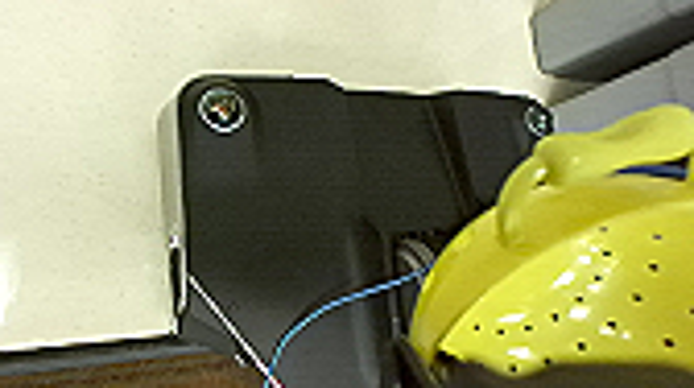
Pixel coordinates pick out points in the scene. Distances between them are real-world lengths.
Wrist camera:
How far is it from the spot at 84,59 over to the spot at 663,150? Round it. Answer: 81 cm
How far is it from the spot at 130,18 over to the spot at 497,171? Round it. Answer: 69 cm
How far is it from the spot at 679,63 over to the spot at 233,138? Round it. Answer: 84 cm
In this picture, how far from the camera is the spot at 663,150? Round it. Answer: 14 cm
